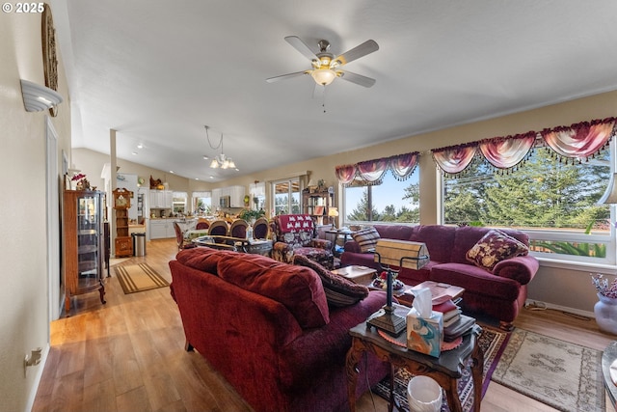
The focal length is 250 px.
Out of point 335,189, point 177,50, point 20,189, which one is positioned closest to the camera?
point 20,189

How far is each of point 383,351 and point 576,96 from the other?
12.7 feet

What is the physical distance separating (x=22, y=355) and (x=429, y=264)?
381 centimetres

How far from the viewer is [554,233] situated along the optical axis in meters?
3.29

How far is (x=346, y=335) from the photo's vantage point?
1.44 m

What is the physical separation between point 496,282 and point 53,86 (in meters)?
4.93

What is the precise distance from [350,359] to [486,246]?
2685mm

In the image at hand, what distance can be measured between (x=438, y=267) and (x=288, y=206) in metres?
5.22

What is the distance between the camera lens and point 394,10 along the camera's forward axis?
2.11m

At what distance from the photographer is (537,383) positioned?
1815 millimetres

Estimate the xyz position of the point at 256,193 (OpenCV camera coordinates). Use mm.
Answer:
(-1867, -454, 9133)

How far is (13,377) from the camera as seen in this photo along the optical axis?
132 cm

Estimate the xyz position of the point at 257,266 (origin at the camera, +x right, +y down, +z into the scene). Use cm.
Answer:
(-31, 37, 152)

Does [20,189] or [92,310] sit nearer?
[20,189]

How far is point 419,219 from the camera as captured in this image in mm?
4559

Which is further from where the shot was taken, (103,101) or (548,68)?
(103,101)

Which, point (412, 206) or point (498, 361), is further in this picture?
point (412, 206)

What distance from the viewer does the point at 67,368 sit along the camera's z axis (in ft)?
6.73

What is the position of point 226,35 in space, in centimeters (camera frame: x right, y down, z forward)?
(-88, -183, 271)

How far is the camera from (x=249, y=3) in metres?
2.26

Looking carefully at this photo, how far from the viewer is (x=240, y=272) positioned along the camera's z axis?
5.02ft

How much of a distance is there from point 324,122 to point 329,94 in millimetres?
978

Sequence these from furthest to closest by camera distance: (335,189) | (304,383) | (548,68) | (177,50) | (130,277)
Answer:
(335,189) → (130,277) → (177,50) → (548,68) → (304,383)
